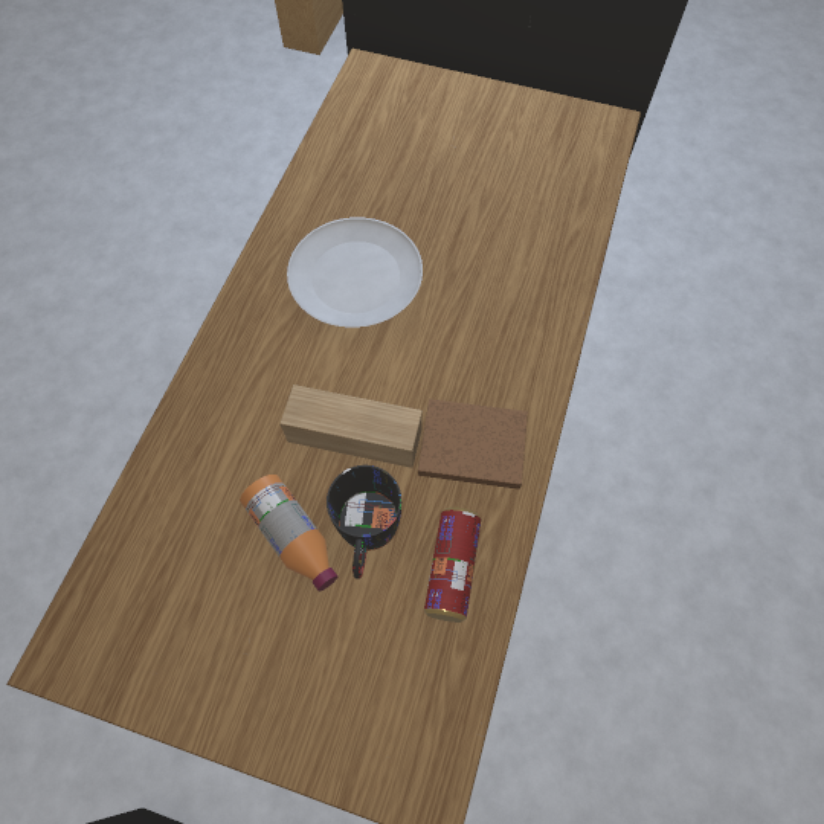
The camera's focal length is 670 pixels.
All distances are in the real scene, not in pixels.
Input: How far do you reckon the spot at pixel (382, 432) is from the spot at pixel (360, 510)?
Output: about 10.9 centimetres
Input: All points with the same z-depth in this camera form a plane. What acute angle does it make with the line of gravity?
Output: about 65°
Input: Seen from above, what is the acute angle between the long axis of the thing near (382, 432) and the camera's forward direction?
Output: about 76°
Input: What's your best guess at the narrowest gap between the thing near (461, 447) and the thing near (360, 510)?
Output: about 5.0 centimetres
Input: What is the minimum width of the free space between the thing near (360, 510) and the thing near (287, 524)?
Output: about 1.8 centimetres
